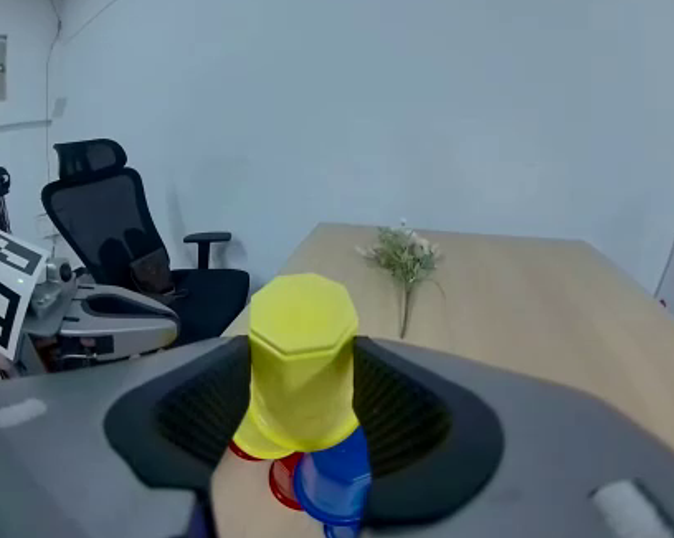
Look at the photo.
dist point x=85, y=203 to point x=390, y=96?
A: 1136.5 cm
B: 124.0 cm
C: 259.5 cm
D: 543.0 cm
B
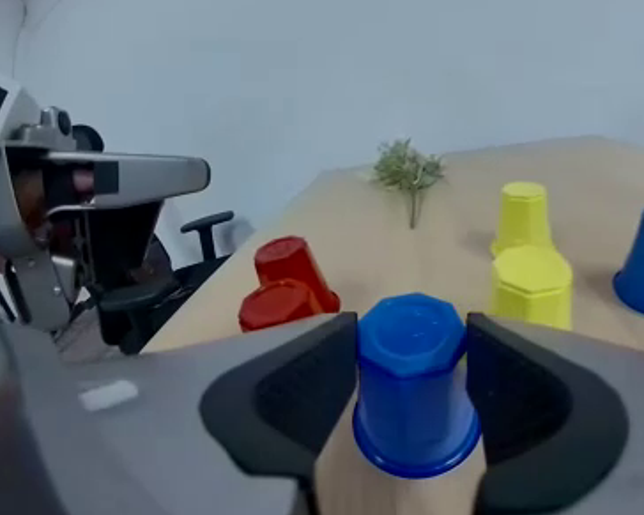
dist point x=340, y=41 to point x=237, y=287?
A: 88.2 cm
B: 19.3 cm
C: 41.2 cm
A
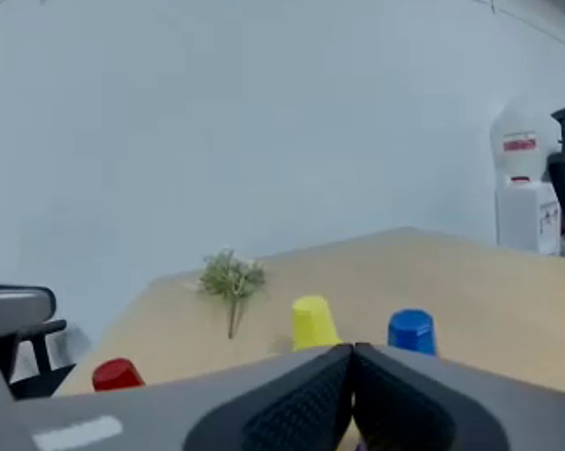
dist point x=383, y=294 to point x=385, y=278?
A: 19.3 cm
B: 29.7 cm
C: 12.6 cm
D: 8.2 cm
D
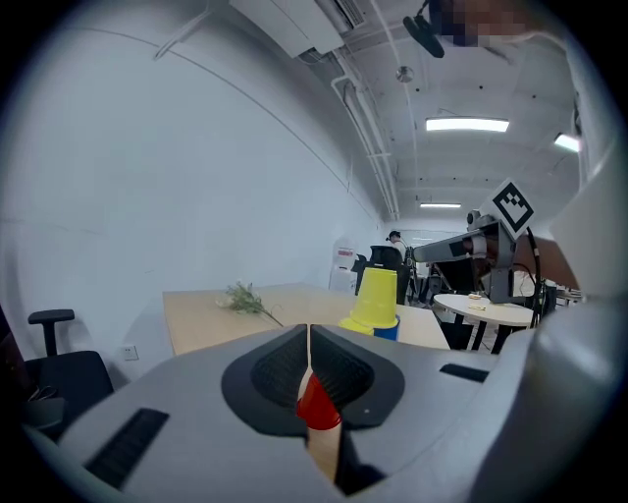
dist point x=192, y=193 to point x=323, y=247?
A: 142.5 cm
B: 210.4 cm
A
